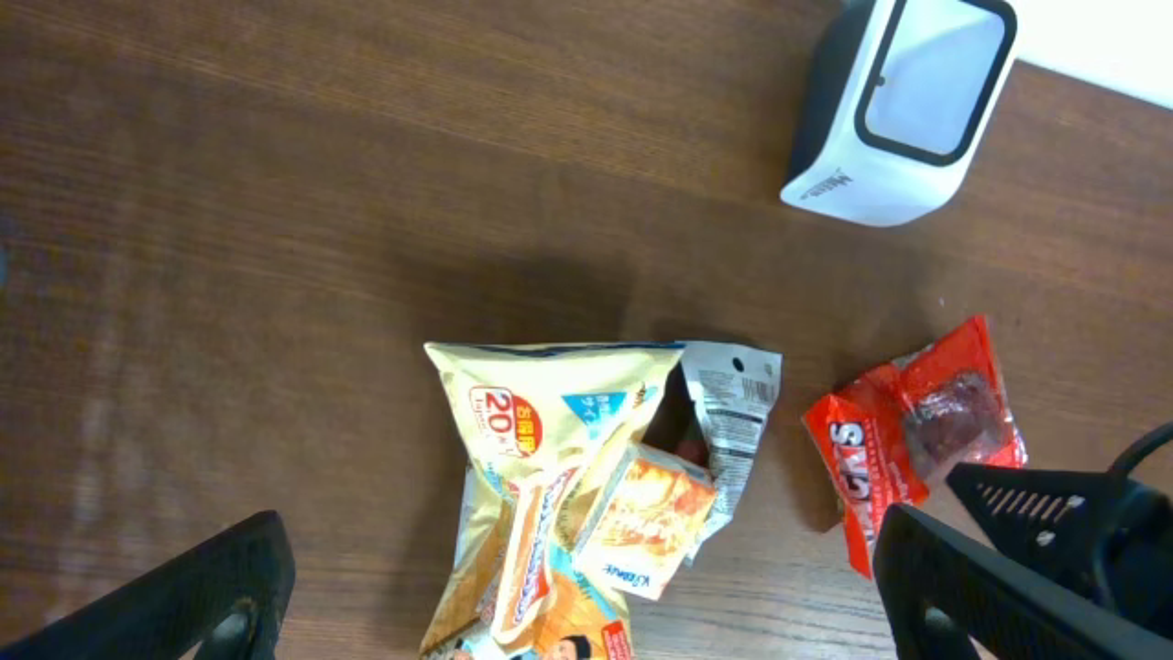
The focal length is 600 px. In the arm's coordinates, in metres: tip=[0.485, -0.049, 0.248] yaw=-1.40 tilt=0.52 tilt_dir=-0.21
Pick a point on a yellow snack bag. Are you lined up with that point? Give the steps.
Yellow snack bag: at (556, 402)
Where the gripper would land: (503, 413)
Offset right in the image ≈ 0.025 m
Offset up in the image ≈ 0.004 m
Image right, in the arm's axes = (cos(yaw), sin(yaw)) = (cos(-1.40), sin(-1.40)) = (0.170, -0.985)
Image up, in the arm's axes = (-sin(yaw), cos(yaw)) = (0.985, 0.170)
Move = offset right · image right + offset up · image up = 0.025 · (0.170, -0.985) + 0.004 · (0.985, 0.170) = (0.008, -0.024) m
New position = tip + move = (0.485, -0.049) + (0.008, -0.024) = (0.493, -0.073) m
Length of the move = √(0.008² + (-0.024)²) = 0.025 m
Lined up (within 0.02 m)? 0.025 ≥ 0.02, so no
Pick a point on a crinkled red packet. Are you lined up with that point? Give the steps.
Crinkled red packet: at (919, 418)
Where the gripper would land: (503, 413)
Offset right in the image ≈ 0.244 m
Offset up in the image ≈ -0.010 m
Image right, in the arm's axes = (cos(yaw), sin(yaw)) = (cos(-1.40), sin(-1.40)) = (0.170, -0.985)
Image up, in the arm's axes = (-sin(yaw), cos(yaw)) = (0.985, 0.170)
Move = offset right · image right + offset up · image up = 0.244 · (0.170, -0.985) + (-0.010) · (0.985, 0.170) = (0.032, -0.242) m
New position = tip + move = (0.485, -0.049) + (0.032, -0.242) = (0.517, -0.291) m
Length of the move = √(0.032² + (-0.242)²) = 0.244 m
Lined up (within 0.02 m)? 0.244 ≥ 0.02, so no
